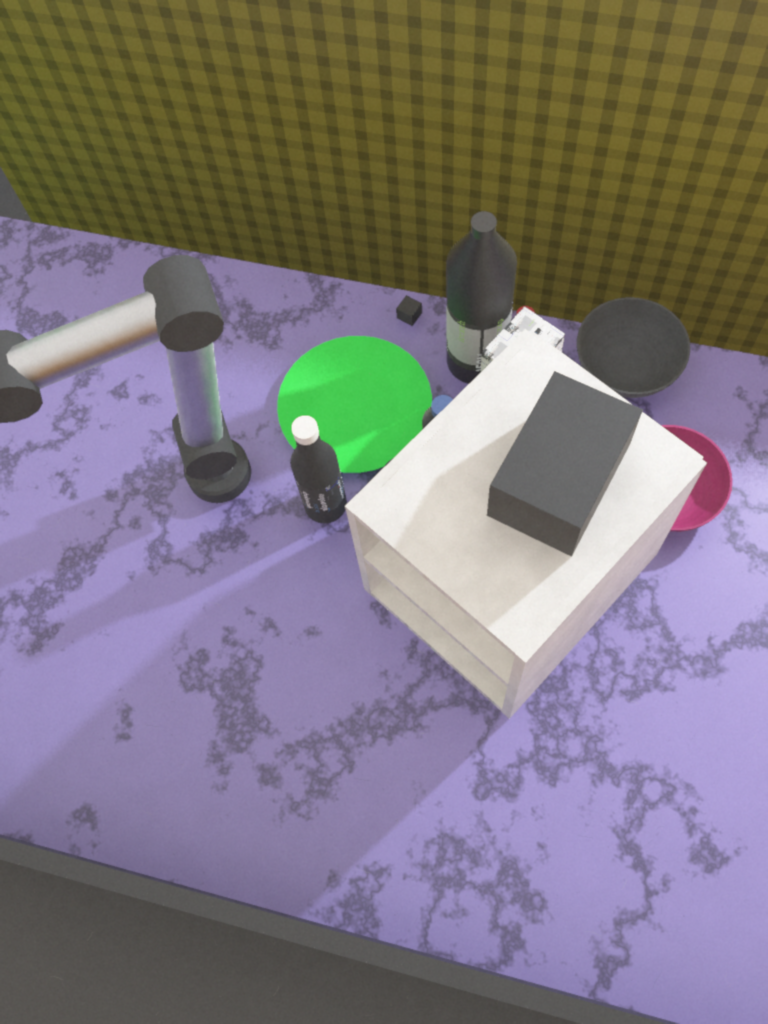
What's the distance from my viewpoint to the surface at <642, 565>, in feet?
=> roughly 4.3 feet
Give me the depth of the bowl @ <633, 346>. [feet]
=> roughly 4.9 feet
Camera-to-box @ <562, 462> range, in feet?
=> roughly 3.4 feet
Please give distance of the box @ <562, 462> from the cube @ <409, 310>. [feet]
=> roughly 1.8 feet
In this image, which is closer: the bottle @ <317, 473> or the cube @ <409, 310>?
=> the bottle
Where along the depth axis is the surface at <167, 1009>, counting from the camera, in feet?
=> roughly 6.4 feet
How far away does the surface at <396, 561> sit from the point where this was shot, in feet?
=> roughly 4.0 feet
